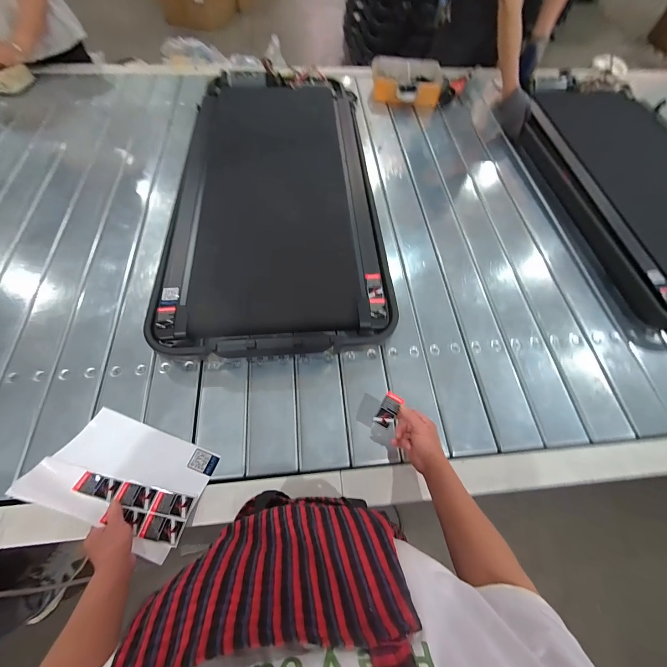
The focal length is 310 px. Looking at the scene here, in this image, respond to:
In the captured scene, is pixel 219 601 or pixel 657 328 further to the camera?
pixel 657 328

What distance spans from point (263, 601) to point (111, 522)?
43.9 centimetres

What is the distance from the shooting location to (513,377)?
696mm

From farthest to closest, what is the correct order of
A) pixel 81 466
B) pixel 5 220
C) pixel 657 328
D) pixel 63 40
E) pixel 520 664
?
1. pixel 63 40
2. pixel 5 220
3. pixel 657 328
4. pixel 81 466
5. pixel 520 664

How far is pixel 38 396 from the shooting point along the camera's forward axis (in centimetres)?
62.4

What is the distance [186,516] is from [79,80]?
1711 mm

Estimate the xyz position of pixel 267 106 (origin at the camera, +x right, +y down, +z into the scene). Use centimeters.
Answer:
(-24.2, -83.3, 112.2)

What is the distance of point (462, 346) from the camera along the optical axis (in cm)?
72.4

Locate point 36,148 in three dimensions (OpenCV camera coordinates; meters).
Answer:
(-0.995, -0.619, 1.025)

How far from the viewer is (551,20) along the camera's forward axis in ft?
3.89

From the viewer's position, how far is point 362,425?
0.63 metres

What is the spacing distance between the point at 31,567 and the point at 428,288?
1.56 metres

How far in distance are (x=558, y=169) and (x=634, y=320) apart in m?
0.58

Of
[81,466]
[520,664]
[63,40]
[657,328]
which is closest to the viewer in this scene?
[520,664]

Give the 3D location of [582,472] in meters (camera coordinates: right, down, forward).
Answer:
(0.490, 0.274, 0.602)

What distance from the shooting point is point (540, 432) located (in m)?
0.64

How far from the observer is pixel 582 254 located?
902mm

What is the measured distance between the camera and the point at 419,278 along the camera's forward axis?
820mm

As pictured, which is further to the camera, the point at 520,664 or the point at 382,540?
the point at 382,540

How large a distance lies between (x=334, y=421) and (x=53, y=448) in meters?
0.53

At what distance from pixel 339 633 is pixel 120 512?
0.50m

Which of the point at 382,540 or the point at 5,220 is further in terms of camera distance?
the point at 5,220

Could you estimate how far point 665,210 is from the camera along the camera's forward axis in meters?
1.14
